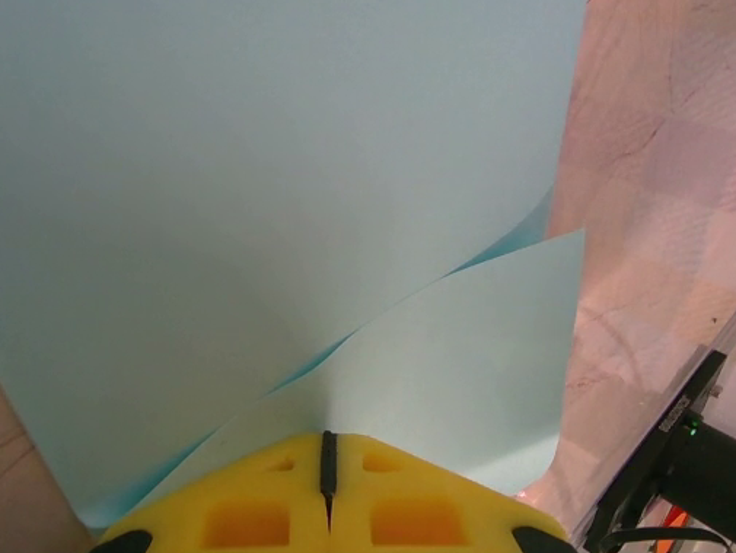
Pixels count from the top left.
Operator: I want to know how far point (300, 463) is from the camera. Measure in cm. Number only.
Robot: 8
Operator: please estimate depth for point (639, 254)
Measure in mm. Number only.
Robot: 194
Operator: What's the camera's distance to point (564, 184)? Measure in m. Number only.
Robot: 0.13
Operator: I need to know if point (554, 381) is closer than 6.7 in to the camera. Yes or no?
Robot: Yes
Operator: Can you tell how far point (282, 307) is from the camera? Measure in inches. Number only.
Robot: 3
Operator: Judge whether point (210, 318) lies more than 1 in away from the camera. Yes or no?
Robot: Yes
